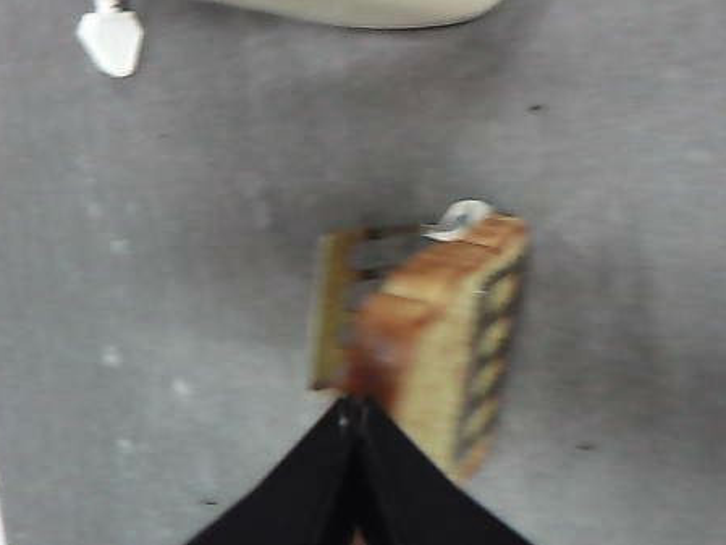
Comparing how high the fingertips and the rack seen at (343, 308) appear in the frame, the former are lower.
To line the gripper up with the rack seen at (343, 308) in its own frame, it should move 0.5 cm to the left and 5.8 cm down.
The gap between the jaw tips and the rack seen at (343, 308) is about 19.5 cm.
